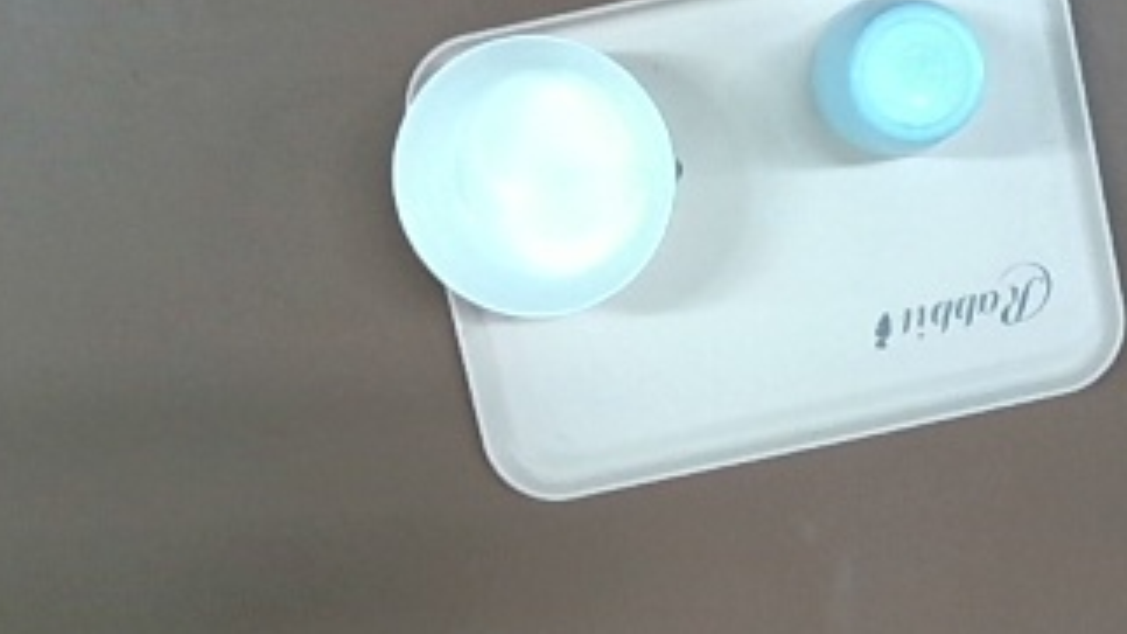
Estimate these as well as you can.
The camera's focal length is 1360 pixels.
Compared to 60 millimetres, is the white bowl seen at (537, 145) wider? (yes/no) Yes
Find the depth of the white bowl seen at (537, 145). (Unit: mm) 608 millimetres
